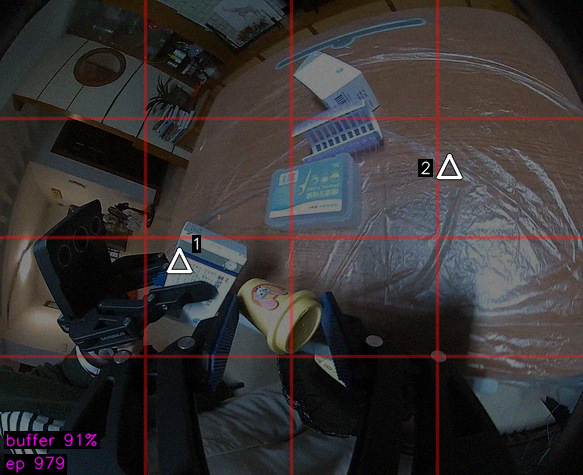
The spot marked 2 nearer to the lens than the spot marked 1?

yes

